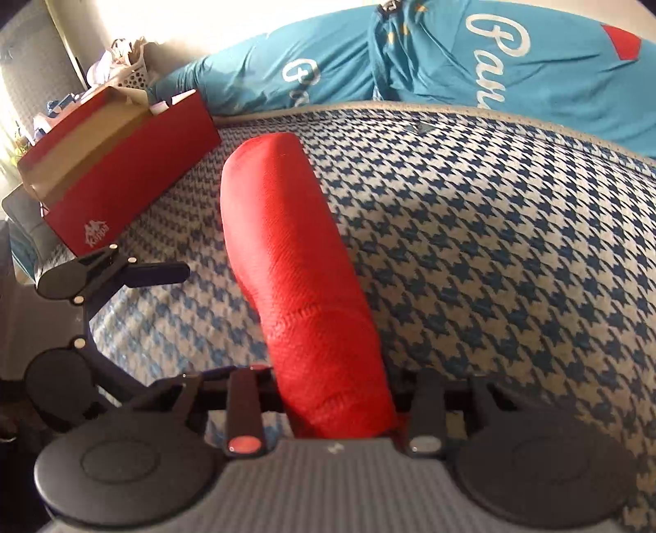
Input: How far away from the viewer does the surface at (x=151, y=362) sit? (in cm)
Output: 22.6 cm
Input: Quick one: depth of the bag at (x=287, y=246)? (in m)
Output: 0.117 m
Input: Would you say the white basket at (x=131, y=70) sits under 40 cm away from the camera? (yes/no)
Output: no
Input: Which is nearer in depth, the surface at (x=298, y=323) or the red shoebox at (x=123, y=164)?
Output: the surface at (x=298, y=323)
